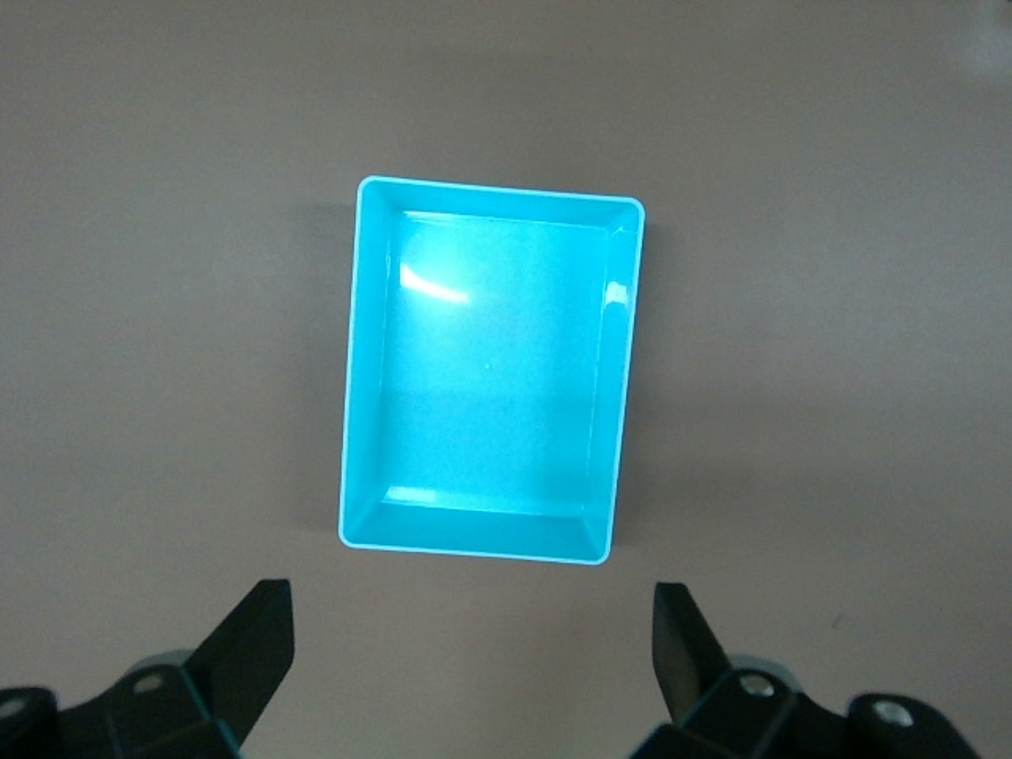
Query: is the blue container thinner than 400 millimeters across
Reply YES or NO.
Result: YES.
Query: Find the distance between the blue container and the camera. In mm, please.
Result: The blue container has a depth from the camera of 620 millimeters.
